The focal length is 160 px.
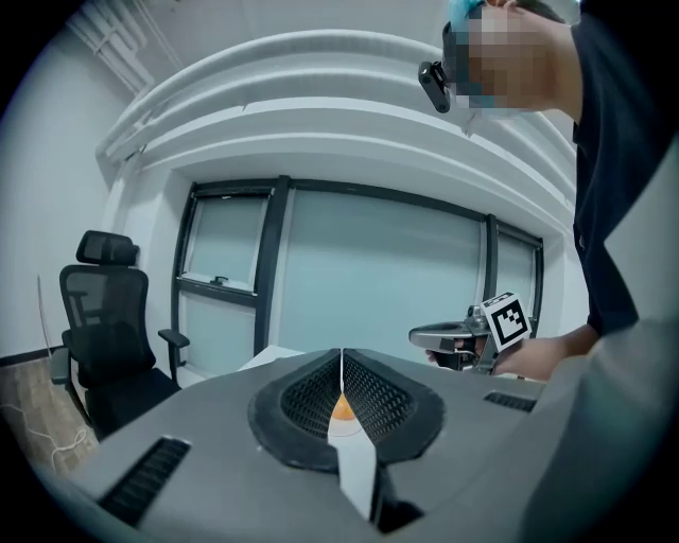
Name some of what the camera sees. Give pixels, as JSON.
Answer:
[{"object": "food", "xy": [342, 407]}]

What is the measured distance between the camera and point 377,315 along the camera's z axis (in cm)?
111.9

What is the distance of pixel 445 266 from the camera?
1.130m

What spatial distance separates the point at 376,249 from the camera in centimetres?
113.8

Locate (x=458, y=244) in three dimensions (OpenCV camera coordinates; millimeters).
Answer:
(962, -211, 1136)

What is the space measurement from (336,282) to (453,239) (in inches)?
39.52

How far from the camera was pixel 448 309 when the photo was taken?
3.667 ft

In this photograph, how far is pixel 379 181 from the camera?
1.022 m

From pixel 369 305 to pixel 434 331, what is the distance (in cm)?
89.5

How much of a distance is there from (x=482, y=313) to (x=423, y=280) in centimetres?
98.6

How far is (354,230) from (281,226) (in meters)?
0.540

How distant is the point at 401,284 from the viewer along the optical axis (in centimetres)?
112.7

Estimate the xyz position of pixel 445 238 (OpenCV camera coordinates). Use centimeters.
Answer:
(82.6, -25.6, 113.8)

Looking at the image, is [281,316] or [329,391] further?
[281,316]

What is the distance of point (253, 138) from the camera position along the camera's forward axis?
2.730ft

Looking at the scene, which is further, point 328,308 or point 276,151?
point 328,308

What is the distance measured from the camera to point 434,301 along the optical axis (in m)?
1.120
